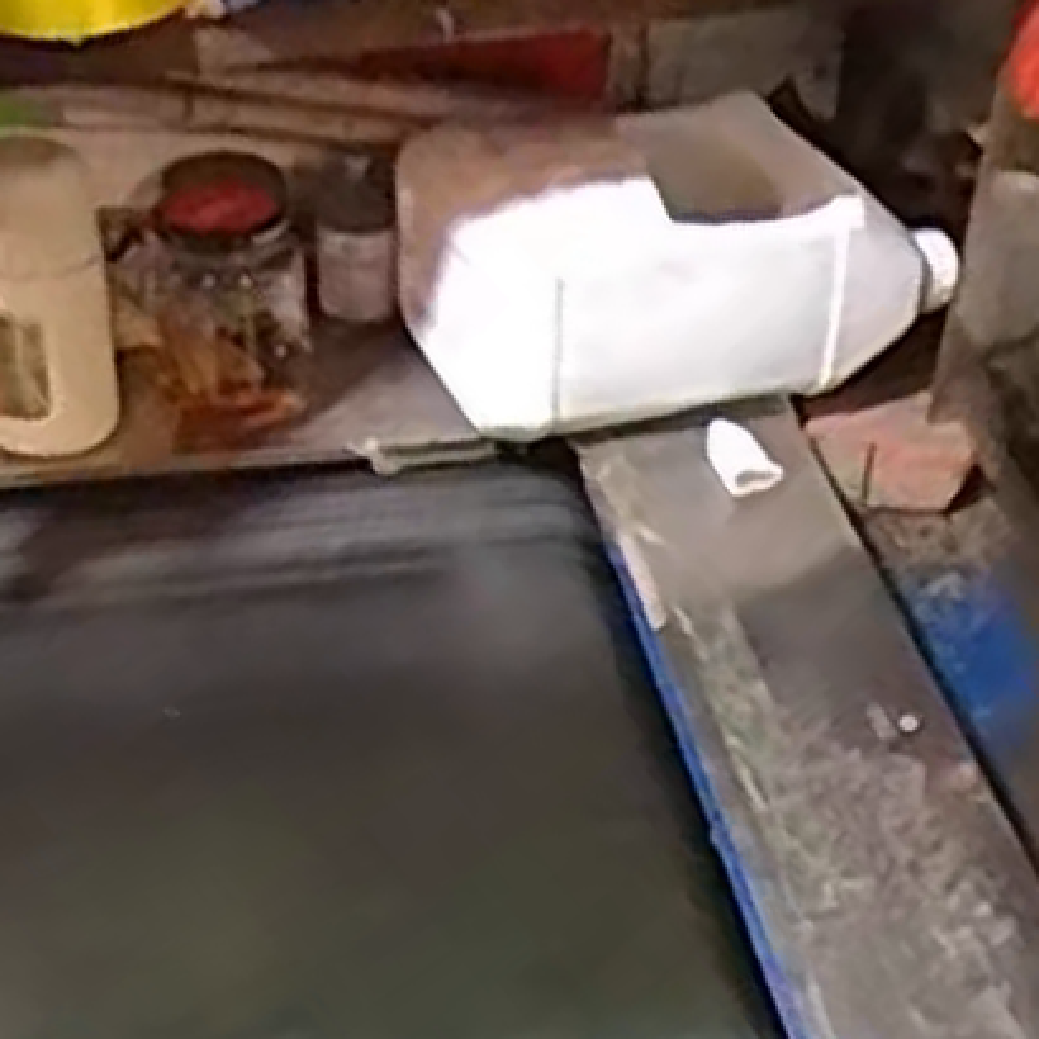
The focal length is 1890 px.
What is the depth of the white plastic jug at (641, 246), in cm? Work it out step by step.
Edge pixels: (399, 306), (953, 246)
Real size ≈ 31.8 cm
Apparent size = √((953 − 399)² + (306 − 246)²) = 557 px
Depth = focal length × real size ÷ apparent size = 1890 × 31.8 ÷ 557 = 107.9 cm
